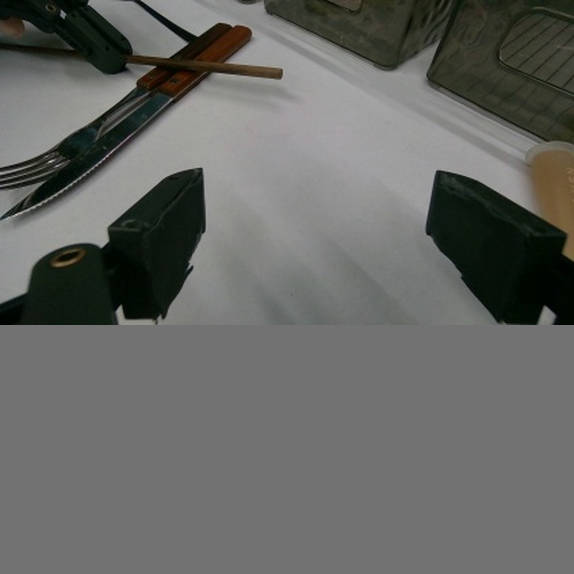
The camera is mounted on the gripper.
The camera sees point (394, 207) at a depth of 14.5 cm.
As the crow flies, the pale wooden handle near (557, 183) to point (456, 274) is 6.8 cm.
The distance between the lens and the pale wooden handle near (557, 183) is 13.7 cm.
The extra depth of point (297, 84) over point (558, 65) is 6.4 cm.
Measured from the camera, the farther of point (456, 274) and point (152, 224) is point (456, 274).
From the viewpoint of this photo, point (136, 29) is 26.8 cm away.
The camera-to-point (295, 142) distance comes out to 17.4 cm.
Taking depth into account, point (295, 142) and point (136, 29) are 20.4 cm apart.
